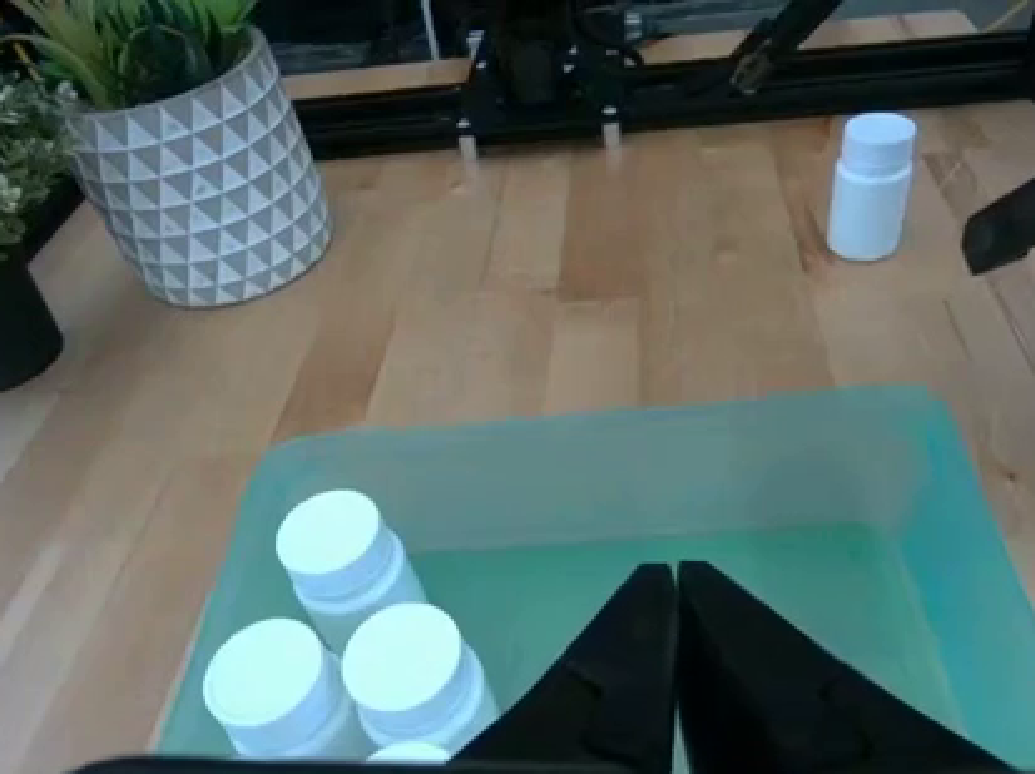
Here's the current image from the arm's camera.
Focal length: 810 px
(1) Not the length, the width: how wide is the bottle near [880, 134]?
Options: 0.8 inches | 1.1 inches | 1.6 inches
Solution: 1.6 inches
(2) How much does the bottle near [880, 134] measure along its longest side?
Options: 3.0 inches | 5.4 inches
Solution: 3.0 inches
(3) Give me the depth of the bottle near [880, 134].
Options: 8.0 inches | 16.9 inches | 3.8 inches | 35.5 inches
Solution: 16.9 inches
